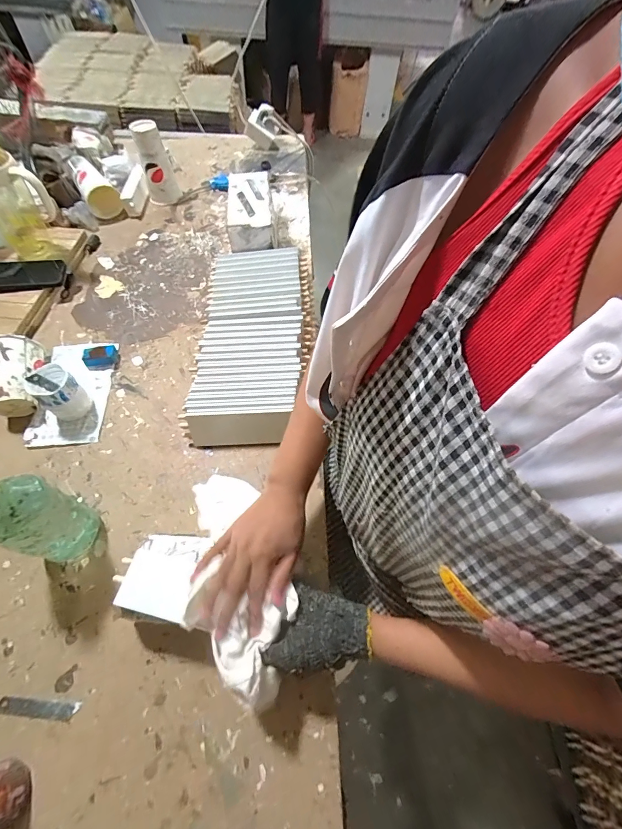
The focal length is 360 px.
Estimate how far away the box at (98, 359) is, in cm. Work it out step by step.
Edge pixels: (82, 357), (120, 357)
Actual size ~ 7.4 cm
Apparent size = 120 - 82 = 38 px
Distance from the camera = focal length * actual size / apparent size = 360 * 7.4 / 38 = 70.1 cm
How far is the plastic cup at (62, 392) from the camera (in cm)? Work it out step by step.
Edge pixels: (34, 369), (85, 416)
Actual size ~ 11.8 cm
Apparent size = sqrt((85 - 34)**2 + (416 - 369)**2) = 69 px
Distance from the camera = focal length * actual size / apparent size = 360 * 11.8 / 69 = 61.6 cm
